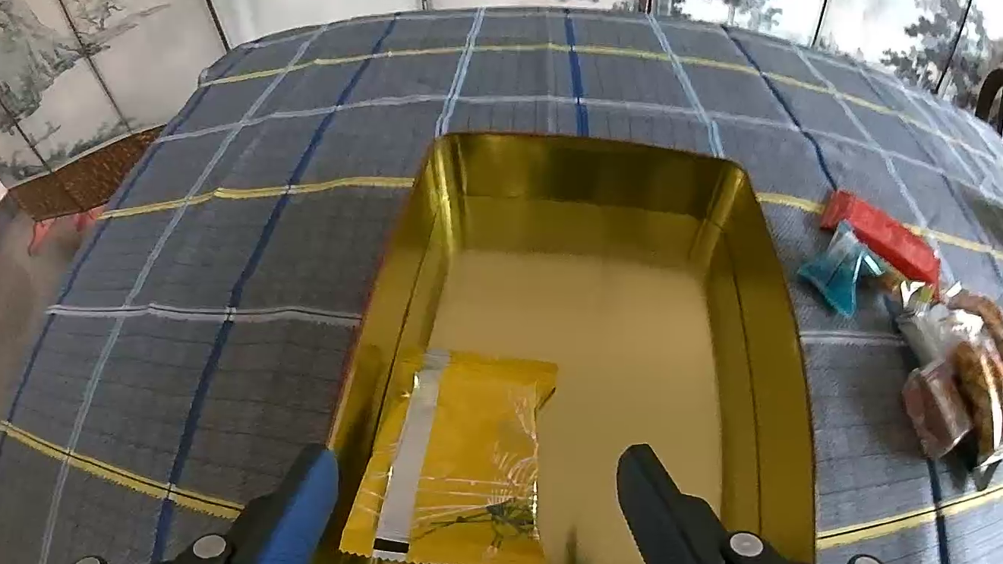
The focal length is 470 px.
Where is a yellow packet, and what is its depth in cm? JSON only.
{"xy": [455, 437], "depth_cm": 18.0}
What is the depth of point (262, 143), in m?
0.347
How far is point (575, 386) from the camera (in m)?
0.212
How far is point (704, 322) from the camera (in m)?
0.224
